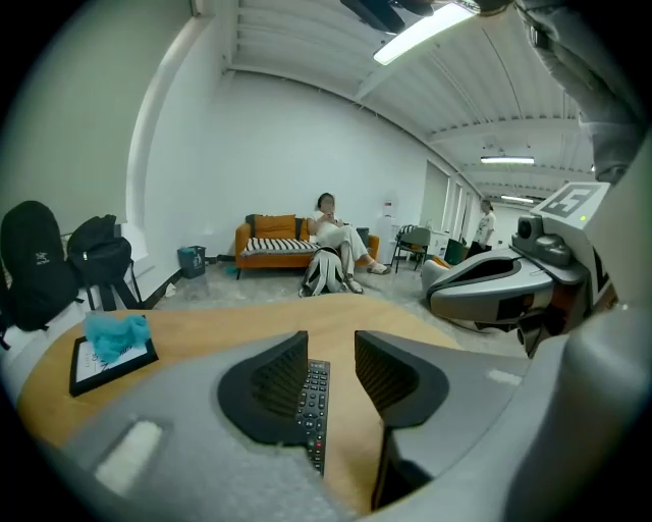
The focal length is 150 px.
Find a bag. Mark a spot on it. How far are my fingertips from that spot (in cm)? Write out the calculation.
Where the fingertips would meet: at (337, 325), depth ≈ 11.0 cm
Bag: at (324, 274), depth ≈ 133.0 cm
Ahead = object depth − fingertip depth = 133.0 − 11.0 = 122.0 cm
Right of the fingertips ≈ -3.1 cm
Down from the fingertips ≈ 11.5 cm
Straight-line distance = √(ahead² + right² + down²) = √(122.0² + (-3.1)² + 11.5²) = 122.6 cm
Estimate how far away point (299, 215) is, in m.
2.136
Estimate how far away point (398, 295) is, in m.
1.586
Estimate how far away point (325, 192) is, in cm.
218.3
